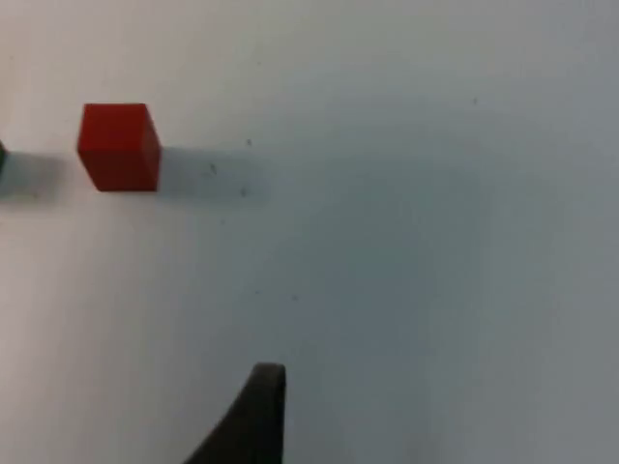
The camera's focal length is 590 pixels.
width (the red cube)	7 cm
